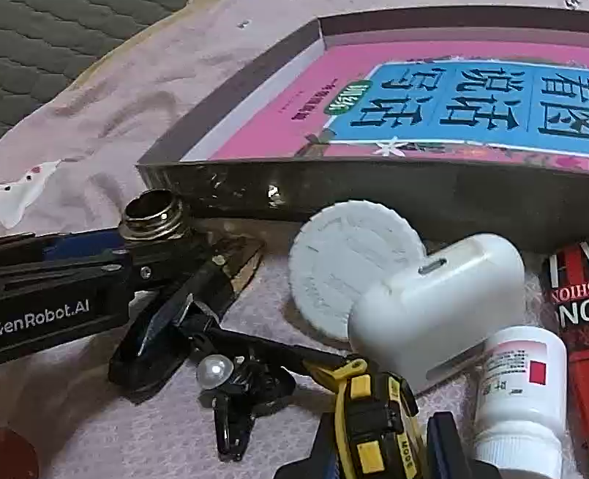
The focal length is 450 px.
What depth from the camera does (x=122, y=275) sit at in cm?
13.8

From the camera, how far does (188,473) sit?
0.415ft

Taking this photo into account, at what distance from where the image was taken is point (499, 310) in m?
0.122

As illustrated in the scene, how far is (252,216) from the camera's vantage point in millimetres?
206

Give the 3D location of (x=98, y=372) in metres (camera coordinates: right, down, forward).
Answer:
(-0.085, 0.052, 0.172)

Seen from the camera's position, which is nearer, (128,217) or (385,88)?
(128,217)

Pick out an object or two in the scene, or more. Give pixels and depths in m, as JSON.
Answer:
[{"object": "white rounded plastic case", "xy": [438, 311], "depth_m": 0.117}, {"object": "yellow-and-black tape measure", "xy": [376, 443], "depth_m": 0.087}, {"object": "white ribbed round lid", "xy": [354, 271], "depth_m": 0.151}, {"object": "small white pill bottle", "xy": [519, 406], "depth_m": 0.100}]

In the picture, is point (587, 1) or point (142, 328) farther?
point (587, 1)

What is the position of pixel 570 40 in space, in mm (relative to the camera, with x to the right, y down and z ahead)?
(191, -157, 264)

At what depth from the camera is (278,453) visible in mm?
126

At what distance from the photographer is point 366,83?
11.20 inches

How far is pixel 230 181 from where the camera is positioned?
19.6cm

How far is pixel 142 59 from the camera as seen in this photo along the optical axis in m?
0.496

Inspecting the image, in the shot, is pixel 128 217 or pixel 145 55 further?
pixel 145 55

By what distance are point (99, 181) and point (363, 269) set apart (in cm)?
20.5

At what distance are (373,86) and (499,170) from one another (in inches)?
6.53

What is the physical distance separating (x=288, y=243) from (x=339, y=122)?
0.092 metres
